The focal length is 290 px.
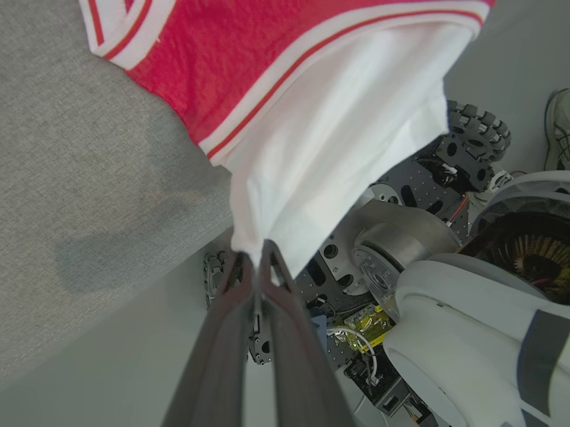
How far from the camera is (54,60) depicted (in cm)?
13.9

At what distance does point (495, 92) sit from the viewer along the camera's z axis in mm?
773

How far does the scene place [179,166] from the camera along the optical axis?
18.9 centimetres

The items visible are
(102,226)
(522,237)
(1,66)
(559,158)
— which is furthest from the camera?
(559,158)

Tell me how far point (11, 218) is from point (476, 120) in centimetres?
64.5

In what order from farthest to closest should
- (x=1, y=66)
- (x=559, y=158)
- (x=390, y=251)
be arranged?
(x=559, y=158), (x=390, y=251), (x=1, y=66)

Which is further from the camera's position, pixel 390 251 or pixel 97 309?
pixel 390 251

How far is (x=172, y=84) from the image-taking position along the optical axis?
6.53 inches

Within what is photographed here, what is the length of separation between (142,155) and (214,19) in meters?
0.090

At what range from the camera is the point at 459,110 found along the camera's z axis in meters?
0.531

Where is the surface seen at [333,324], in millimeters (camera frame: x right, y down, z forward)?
(95, 221, 597)

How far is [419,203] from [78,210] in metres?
0.590

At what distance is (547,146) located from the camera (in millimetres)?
941

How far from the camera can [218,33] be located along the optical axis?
0.162 m

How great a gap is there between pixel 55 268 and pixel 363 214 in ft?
1.471

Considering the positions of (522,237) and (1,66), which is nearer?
(1,66)

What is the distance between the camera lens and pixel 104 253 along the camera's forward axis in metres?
0.189

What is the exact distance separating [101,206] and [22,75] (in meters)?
0.081

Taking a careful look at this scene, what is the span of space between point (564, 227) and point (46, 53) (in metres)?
0.416

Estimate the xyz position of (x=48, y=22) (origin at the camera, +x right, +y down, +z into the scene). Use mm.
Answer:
(-120, -98, 133)

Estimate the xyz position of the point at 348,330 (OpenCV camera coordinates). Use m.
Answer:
(0.125, 0.236, 0.603)

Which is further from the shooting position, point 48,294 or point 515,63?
point 515,63

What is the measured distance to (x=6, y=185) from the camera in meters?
0.149
